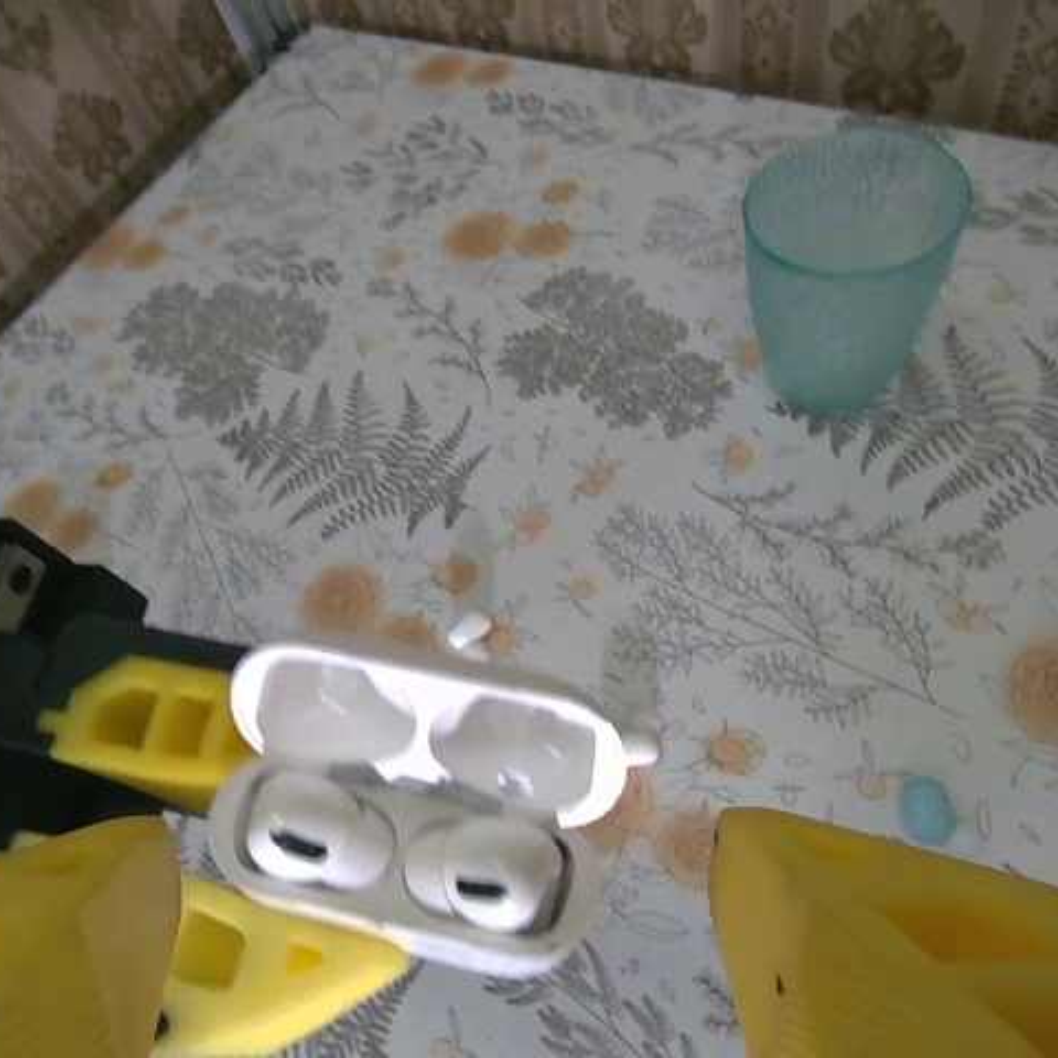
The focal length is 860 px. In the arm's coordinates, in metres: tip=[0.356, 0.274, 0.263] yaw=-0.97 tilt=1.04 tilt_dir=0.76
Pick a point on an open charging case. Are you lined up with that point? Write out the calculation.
Open charging case: pixel (411, 801)
Where the gripper would land, going straight down: (507, 905)
Error right in the picture ≈ -0.014 m
Error up in the picture ≈ 0.015 m
Picture right, in the arm's axes = (cos(yaw), sin(yaw)) = (cos(-0.97), sin(-0.97)) = (0.565, -0.825)
Picture up, in the arm's axes = (-sin(yaw), cos(yaw)) = (0.825, 0.565)
Move = error right × picture right + error up × picture up = -0.014 × (0.565, -0.825) + 0.015 × (0.825, 0.565) = (0.004, 0.020) m
Goal = tip + move = (0.356, 0.274) + (0.004, 0.020) = (0.360, 0.294) m
Length of the move = √(0.004² + 0.020²) = 0.02040 m
Lined up (within 0.02 m)? 0.02040 ≥ 0.02, so no
